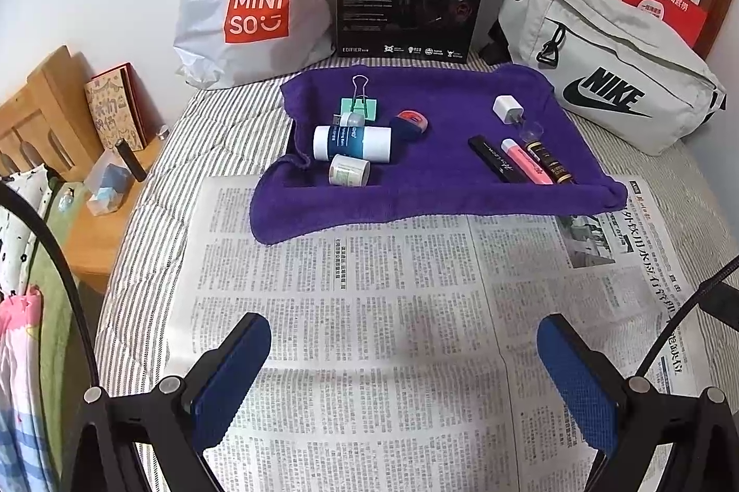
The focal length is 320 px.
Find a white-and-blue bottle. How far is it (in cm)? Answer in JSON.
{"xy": [352, 142], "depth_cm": 29.5}
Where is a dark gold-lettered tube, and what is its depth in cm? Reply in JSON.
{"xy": [550, 162], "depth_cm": 33.7}
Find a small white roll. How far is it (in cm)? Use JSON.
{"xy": [348, 170], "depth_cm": 28.2}
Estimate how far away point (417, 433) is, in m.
0.189
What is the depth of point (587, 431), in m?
0.063
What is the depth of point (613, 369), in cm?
6.9
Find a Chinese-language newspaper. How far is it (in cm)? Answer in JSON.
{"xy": [387, 332], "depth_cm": 23.2}
